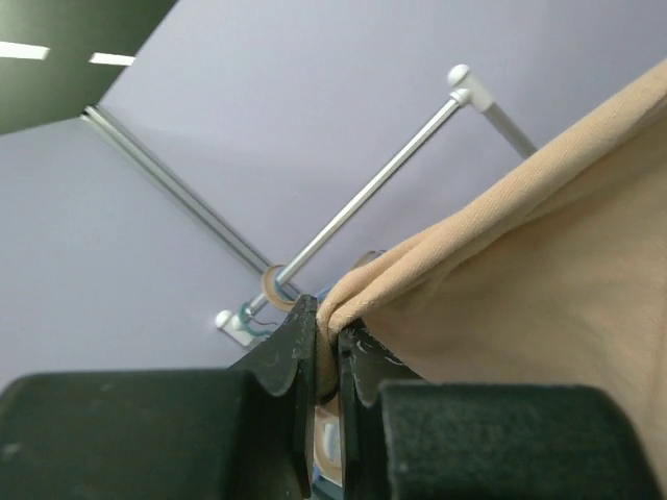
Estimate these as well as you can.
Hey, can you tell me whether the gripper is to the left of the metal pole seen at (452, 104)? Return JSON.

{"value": true}

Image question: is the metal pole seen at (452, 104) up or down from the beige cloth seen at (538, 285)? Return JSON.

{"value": "up"}

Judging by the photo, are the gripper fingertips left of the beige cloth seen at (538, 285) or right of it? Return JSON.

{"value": "left"}

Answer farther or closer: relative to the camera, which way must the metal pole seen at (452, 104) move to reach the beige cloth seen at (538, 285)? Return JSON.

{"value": "closer"}

